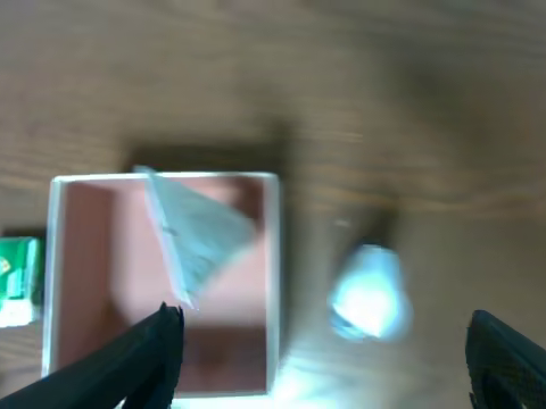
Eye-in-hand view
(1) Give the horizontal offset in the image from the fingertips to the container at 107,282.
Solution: Left 23 centimetres.
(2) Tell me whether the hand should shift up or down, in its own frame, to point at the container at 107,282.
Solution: Down.
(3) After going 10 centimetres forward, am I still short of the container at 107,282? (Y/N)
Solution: Y.
